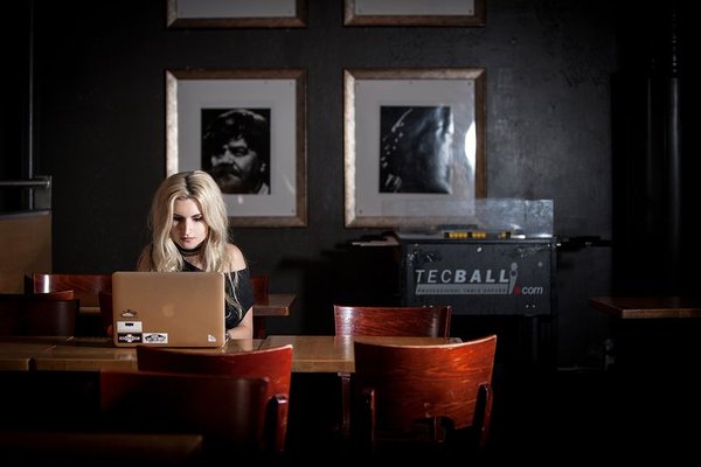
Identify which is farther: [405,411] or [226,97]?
[226,97]

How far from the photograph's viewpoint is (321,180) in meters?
6.31

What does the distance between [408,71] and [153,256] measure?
2896 mm

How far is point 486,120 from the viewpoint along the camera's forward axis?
6.29 m

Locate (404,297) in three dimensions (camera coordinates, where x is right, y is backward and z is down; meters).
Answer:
(0.31, -5.29, 0.36)

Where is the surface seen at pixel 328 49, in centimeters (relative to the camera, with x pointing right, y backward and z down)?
(-15, -627, -124)

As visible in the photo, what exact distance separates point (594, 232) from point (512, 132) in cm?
88

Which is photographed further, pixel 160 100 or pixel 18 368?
pixel 160 100

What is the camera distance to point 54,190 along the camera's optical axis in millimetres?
6371

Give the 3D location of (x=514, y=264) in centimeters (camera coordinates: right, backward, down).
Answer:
(93, -527, 18)

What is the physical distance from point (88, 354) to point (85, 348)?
0.13 m

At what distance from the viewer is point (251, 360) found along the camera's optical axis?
9.00ft

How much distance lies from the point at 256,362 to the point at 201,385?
20.6 inches

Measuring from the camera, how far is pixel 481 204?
6.27 m

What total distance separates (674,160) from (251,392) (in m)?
4.35

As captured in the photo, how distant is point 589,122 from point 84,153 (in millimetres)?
3438

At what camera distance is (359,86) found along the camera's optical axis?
247 inches

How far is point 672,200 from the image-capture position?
5820 millimetres

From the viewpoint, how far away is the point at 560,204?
20.7 feet

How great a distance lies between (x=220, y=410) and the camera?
2225 mm

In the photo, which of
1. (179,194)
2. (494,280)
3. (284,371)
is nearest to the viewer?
(284,371)

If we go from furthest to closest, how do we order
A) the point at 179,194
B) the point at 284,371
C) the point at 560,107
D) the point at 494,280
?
the point at 560,107 → the point at 494,280 → the point at 179,194 → the point at 284,371

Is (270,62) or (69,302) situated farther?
(270,62)
